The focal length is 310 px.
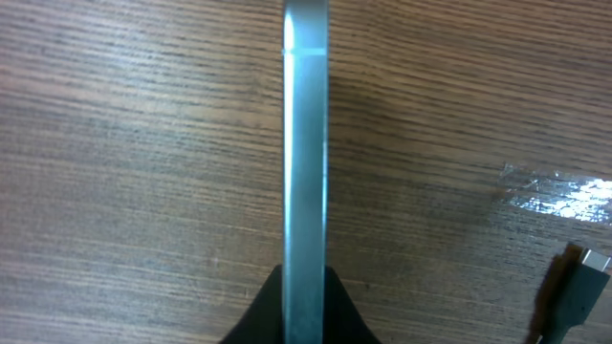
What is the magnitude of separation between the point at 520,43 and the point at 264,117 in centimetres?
10.1

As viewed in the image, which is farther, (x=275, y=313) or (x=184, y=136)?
(x=184, y=136)

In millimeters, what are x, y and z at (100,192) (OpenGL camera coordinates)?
(-82, -8, -123)

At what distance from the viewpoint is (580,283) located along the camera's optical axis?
0.123 meters

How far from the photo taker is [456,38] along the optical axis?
0.116 metres

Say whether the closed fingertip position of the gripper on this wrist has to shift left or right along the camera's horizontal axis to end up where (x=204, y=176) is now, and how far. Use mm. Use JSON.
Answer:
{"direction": "left", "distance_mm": 39}

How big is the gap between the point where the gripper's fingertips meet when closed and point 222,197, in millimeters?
49

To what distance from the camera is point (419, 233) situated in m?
0.124

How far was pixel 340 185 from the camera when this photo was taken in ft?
0.401

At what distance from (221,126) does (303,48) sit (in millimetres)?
77

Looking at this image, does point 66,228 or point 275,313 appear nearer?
point 275,313

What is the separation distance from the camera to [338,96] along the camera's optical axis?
118 mm

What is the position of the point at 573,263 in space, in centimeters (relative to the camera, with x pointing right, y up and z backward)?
(10.9, -3.7, -12.5)

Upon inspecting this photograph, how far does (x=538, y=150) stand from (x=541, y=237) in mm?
35

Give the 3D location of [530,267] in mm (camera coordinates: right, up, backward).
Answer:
(91, -39, -125)

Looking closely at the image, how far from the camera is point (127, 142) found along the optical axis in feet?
0.396

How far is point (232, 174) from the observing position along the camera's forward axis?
0.400 ft

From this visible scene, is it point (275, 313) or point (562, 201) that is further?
point (562, 201)

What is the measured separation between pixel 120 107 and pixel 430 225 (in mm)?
131

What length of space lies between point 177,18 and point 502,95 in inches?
5.00

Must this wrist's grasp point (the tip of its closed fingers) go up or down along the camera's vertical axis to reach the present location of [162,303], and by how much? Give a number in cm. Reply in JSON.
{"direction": "down", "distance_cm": 2.0}

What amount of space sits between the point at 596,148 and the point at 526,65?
0.043 m

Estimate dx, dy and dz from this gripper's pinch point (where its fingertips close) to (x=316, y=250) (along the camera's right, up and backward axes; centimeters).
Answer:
(0.3, 2.0, 4.2)

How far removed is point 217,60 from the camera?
4.62 inches

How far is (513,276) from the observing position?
0.413 feet
